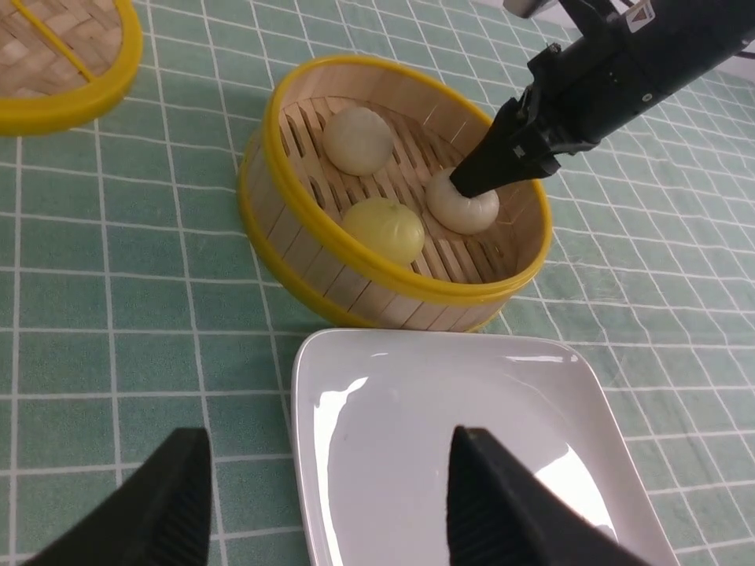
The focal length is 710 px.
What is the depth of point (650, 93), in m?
0.416
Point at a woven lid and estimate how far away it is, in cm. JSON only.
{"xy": [8, 48], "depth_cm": 46.2}
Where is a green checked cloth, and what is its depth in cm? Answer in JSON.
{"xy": [46, 315], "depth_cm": 39.2}
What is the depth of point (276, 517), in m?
0.376
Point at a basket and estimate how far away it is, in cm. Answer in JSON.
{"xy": [445, 293], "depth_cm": 43.6}
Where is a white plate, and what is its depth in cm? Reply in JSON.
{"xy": [392, 386], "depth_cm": 44.9}
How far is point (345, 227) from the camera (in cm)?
46.0
